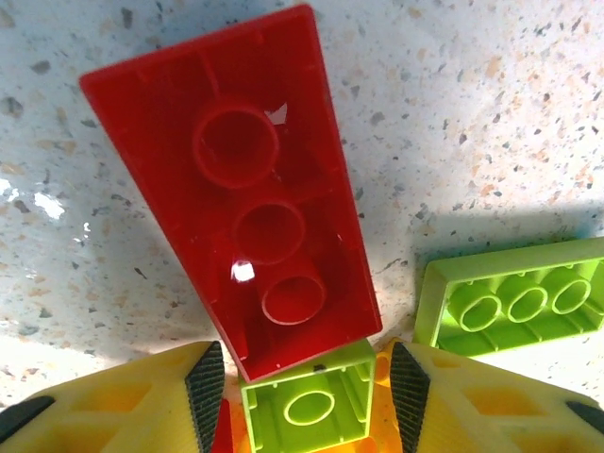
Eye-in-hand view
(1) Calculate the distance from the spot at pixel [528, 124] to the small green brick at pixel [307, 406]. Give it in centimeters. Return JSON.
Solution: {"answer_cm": 9.3}
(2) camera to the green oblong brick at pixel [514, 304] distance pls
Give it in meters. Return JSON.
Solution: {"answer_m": 0.111}
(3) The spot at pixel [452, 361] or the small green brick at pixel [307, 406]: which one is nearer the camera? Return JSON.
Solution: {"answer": "spot at pixel [452, 361]"}
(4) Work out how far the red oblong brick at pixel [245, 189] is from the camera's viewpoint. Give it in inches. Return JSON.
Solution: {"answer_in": 2.3}
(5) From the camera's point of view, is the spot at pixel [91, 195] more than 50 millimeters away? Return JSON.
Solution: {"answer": true}
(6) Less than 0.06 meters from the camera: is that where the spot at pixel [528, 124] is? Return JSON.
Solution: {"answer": false}
